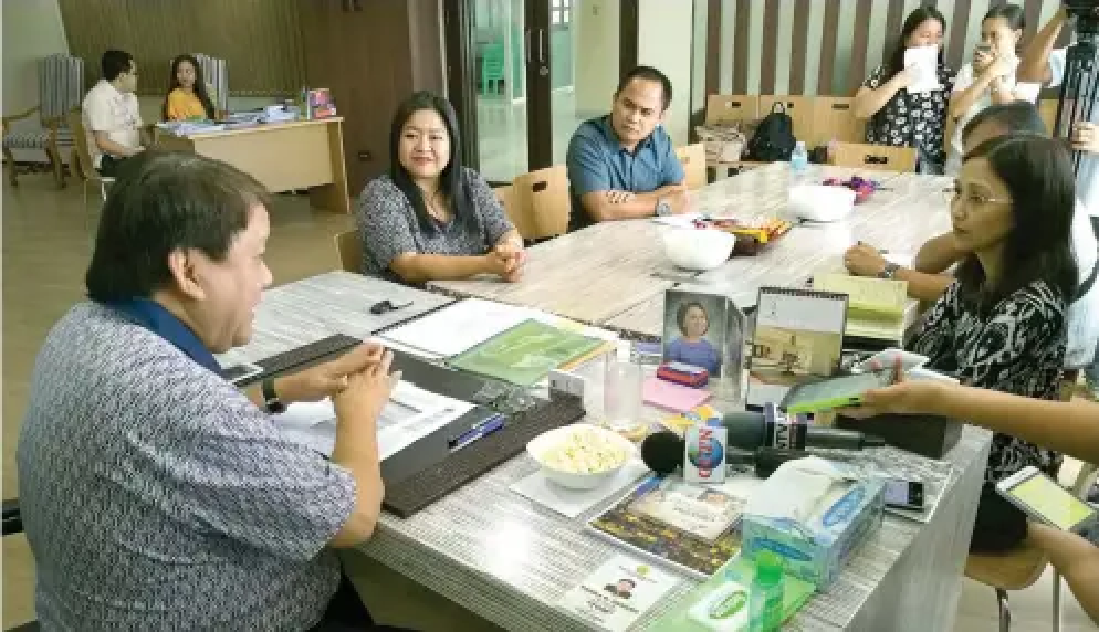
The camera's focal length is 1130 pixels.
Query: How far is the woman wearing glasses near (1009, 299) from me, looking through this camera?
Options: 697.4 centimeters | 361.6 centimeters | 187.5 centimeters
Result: 187.5 centimeters
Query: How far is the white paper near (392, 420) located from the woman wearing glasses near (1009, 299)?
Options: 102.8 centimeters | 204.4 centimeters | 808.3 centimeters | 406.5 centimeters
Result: 102.8 centimeters
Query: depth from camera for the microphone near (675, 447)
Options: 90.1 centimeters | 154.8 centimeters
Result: 154.8 centimeters
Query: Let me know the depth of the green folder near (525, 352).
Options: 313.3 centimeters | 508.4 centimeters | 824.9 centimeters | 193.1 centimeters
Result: 193.1 centimeters
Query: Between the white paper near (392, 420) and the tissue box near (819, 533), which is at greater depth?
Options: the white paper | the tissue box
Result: the white paper
